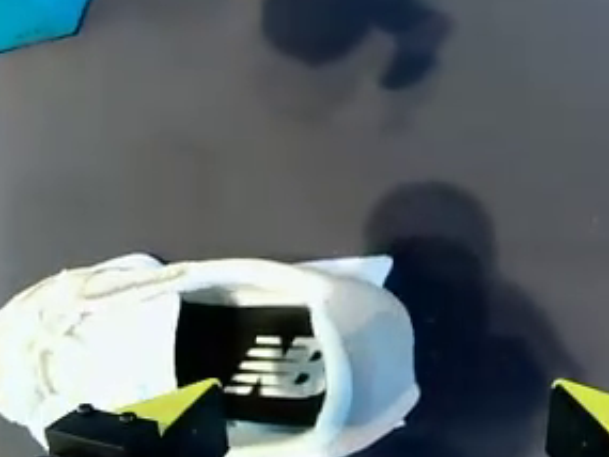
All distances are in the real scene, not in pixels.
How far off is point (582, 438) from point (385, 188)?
7.38 inches

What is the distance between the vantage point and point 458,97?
9.78 inches

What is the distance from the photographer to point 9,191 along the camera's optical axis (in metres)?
0.325

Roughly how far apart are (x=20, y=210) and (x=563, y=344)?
0.399 metres

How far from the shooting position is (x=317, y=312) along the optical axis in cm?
14.3

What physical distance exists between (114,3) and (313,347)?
0.322m

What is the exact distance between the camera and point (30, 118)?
33.1 cm

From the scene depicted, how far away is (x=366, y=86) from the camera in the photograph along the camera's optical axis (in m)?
0.263

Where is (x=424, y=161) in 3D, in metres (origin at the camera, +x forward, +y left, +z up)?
(0.248, -0.067, 0.038)

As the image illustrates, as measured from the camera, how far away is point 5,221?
1.058ft

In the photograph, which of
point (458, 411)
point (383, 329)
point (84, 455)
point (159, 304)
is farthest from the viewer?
point (458, 411)

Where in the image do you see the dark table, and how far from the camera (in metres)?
(565, 18), 0.238 metres

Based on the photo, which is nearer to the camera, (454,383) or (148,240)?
(454,383)

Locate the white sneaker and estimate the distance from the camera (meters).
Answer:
[204, 364], 0.215 meters

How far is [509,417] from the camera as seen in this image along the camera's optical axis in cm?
21.6

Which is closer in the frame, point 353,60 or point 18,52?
point 353,60

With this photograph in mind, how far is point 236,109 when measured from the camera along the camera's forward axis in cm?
28.1

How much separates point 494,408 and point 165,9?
1.166ft

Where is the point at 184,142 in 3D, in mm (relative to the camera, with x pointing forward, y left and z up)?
(287, 80, 55)
